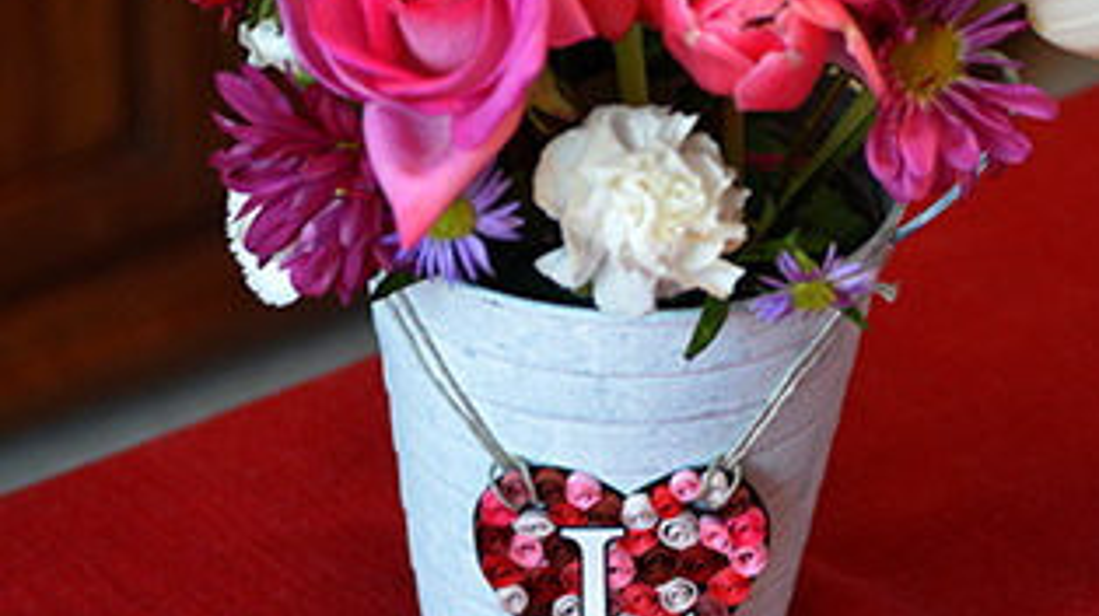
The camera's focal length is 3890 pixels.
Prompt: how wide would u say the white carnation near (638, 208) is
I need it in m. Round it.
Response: About 0.06 m.

